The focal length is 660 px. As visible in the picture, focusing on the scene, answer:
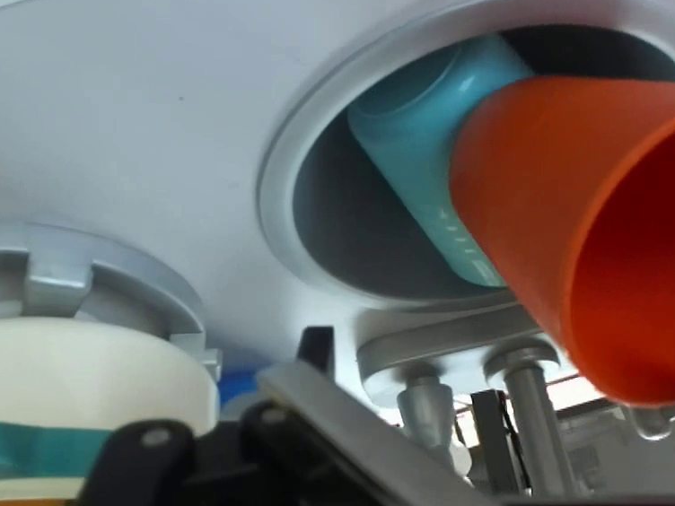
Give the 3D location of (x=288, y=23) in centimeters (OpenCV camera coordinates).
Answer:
(-1.2, -5.8, 16.8)

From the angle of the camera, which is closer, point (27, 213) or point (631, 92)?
point (631, 92)

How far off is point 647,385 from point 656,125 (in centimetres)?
6.7

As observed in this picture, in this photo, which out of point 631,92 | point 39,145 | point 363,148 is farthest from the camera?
point 363,148

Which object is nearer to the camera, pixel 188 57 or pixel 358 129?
pixel 188 57

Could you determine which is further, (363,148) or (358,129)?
(363,148)

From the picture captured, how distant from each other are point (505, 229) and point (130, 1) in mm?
105

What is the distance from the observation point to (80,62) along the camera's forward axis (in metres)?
0.172

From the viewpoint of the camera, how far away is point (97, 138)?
193 mm

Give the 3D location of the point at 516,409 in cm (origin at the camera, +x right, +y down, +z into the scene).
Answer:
(8.6, 7.5, 31.0)

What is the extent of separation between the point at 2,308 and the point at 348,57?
14.1cm

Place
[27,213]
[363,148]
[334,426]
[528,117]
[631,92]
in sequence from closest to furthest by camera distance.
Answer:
[334,426], [631,92], [528,117], [27,213], [363,148]

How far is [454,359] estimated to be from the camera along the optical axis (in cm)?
31.3

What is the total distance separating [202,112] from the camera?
0.189 m

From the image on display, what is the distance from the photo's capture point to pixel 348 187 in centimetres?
24.3

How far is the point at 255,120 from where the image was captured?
0.634ft

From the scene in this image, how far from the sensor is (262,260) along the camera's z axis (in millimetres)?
254

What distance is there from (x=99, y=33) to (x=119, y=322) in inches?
4.19

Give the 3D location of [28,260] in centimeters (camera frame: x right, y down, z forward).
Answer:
(-9.4, 0.2, 21.0)

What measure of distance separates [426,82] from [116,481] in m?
0.144

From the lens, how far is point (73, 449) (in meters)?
0.189

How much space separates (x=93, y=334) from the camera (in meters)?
0.216

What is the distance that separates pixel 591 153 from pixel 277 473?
0.297 feet
